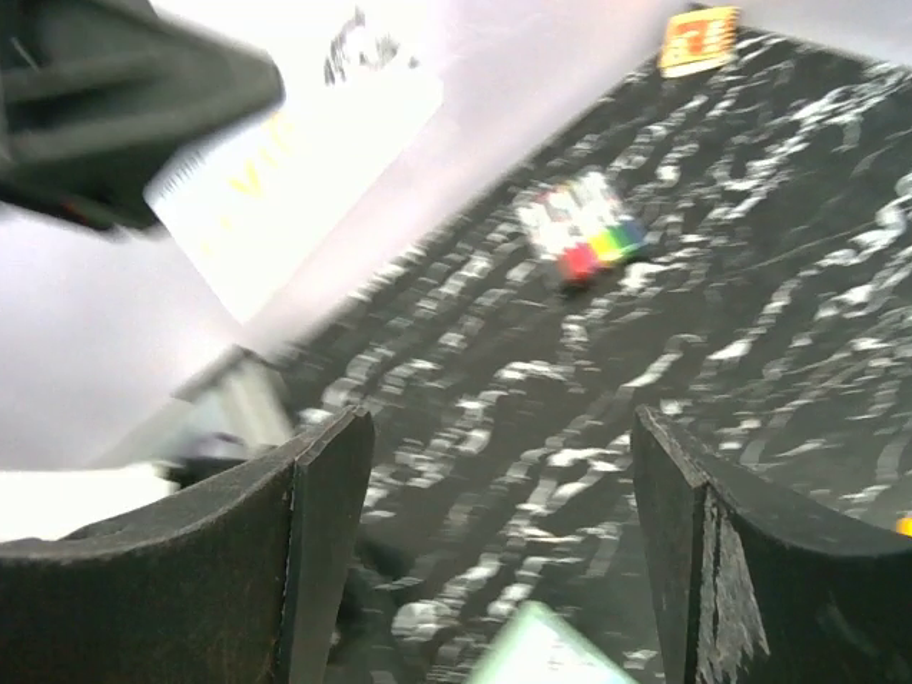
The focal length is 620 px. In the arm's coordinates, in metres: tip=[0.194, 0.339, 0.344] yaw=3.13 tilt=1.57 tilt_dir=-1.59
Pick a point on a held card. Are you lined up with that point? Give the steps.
Held card: at (309, 155)
Where the gripper would land if lowered vertically: (728, 683)
Gap right in the image: about -0.035 m
Gap up in the image: about 0.068 m
Image right, in the arm's axes = (cos(yaw), sin(yaw)) = (cos(3.13), sin(3.13)) = (-1.000, 0.012)
Image up, in the arm's axes = (-sin(yaw), cos(yaw)) = (-0.012, -1.000)
Move = gap right * image right + gap up * image up = -0.035 * (-1.000, 0.012) + 0.068 * (-0.012, -1.000) = (0.034, -0.068) m
Goal = tip + move = (0.194, 0.339) + (0.034, -0.068) = (0.228, 0.271) m
Distance to move = sqrt(0.034^2 + (-0.068)^2) = 0.076 m
Lined up (within 0.02 m)? 0.076 >= 0.02, so no
